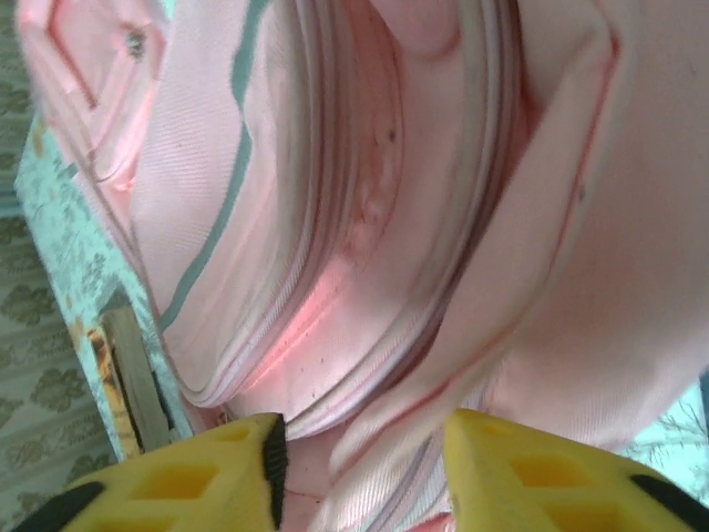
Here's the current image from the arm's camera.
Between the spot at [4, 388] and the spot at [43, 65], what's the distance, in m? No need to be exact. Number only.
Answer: 0.52
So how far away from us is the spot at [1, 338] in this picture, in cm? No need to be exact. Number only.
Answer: 63
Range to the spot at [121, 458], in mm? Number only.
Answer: 588
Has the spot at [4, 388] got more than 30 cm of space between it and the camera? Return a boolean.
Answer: True
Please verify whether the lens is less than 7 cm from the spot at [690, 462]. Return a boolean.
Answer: False
